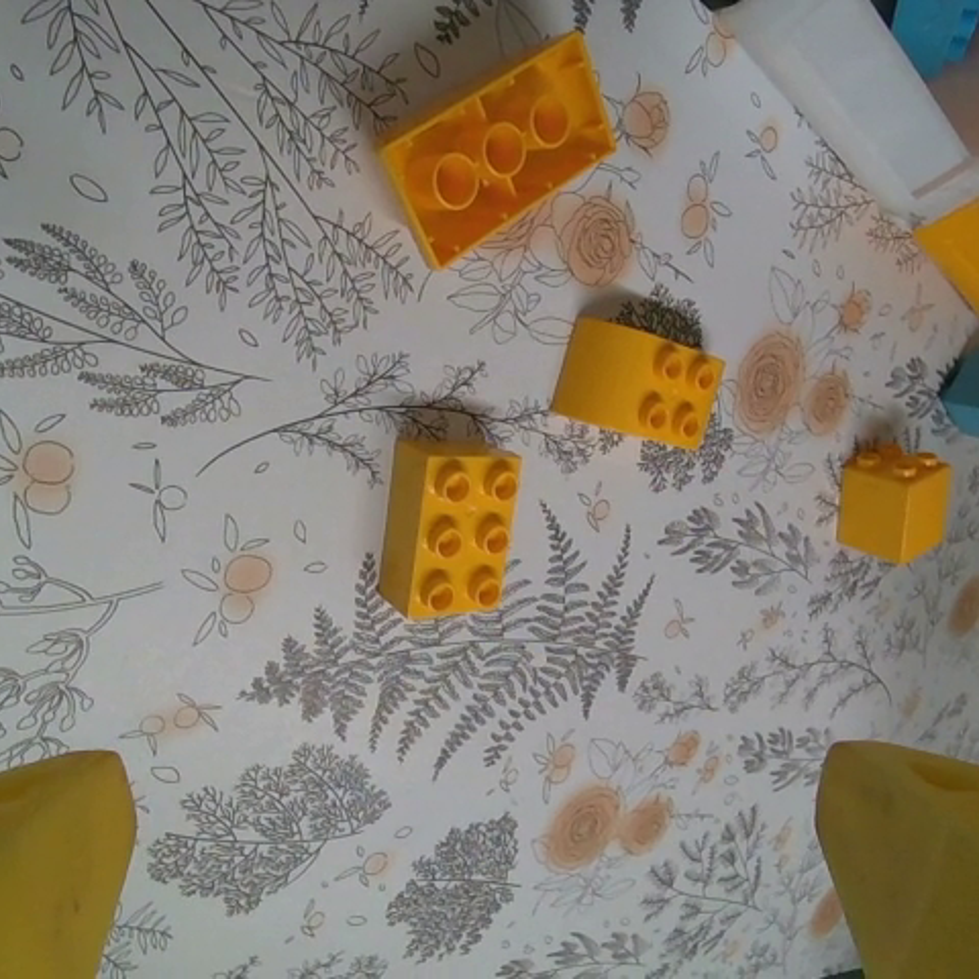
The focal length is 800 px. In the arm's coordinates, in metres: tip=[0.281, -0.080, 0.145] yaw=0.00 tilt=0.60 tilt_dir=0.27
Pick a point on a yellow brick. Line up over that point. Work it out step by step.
Yellow brick: pixel (449, 488)
Where the gripper would land: (182, 500)
Error right in the image ≈ 0.066 m
Error up in the image ≈ -0.003 m
Image right, in the arm's axes = (cos(yaw), sin(yaw)) = (cos(0.00), sin(0.00)) = (1.000, 0.000)
Image up, in the arm's axes = (-sin(yaw), cos(yaw)) = (0.000, 1.000)
Move = error right · image right + error up · image up = 0.066 · (1.000, 0.000) + (-0.003) · (0.000, 1.000) = (0.066, -0.003) m
Target = tip + move = (0.281, -0.080) + (0.066, -0.003) = (0.347, -0.083) m
Distance to move = √(0.066² + (-0.003)²) = 0.066 m
Lined up before moving (within 0.02 m)? 0.066 ≥ 0.02, so no
